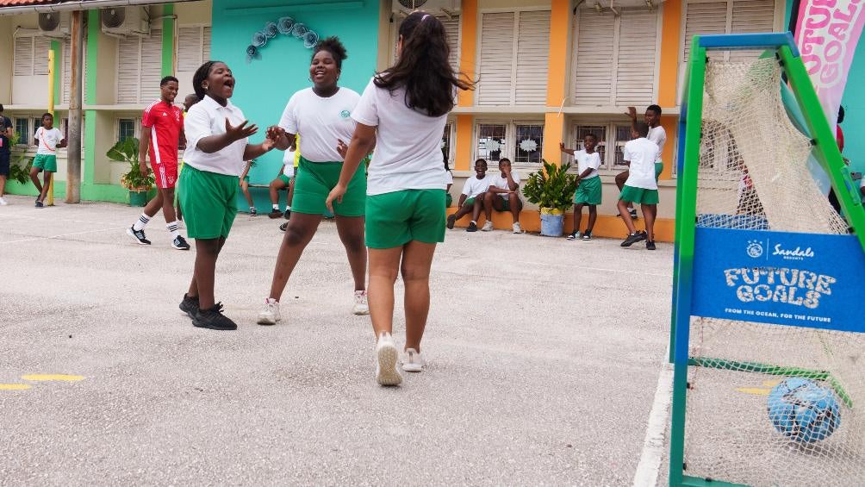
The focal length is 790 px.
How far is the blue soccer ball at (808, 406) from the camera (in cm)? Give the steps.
Edges: (767, 409), (840, 409)
Physical size ≈ 27.5 cm
Apparent size = 840 - 767 = 73 px
Distance from the camera = focal length * physical size / apparent size = 790 * 27.5 / 73 = 297.6 cm
